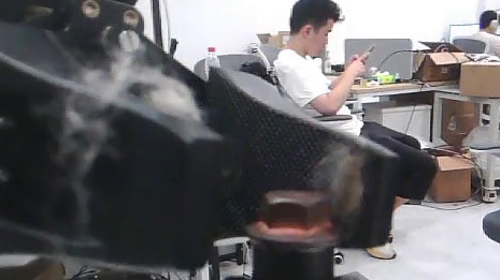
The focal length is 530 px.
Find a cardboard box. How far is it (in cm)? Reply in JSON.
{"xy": [452, 187], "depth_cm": 321.3}
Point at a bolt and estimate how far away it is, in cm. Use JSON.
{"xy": [90, 6], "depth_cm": 15.6}
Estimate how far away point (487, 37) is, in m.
4.833
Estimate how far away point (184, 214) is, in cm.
8.8
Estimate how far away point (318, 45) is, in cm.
249.3
